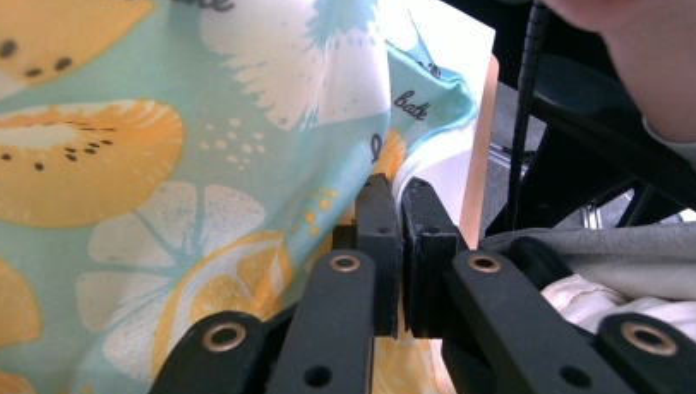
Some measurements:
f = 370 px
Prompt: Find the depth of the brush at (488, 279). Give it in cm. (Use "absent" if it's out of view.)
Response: absent

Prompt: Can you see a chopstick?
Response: no

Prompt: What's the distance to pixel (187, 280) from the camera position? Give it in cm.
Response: around 11.6 cm

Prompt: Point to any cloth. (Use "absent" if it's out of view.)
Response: (162, 167)

